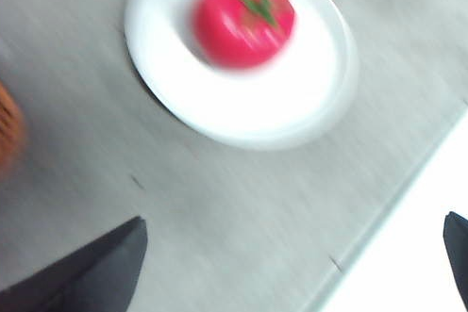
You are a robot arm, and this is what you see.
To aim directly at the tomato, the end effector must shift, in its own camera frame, up.
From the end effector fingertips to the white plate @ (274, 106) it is 23.5 cm.
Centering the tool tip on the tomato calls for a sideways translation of 3.8 cm left.
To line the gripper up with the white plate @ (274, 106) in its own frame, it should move 2.0 cm left and 4.0 cm down.
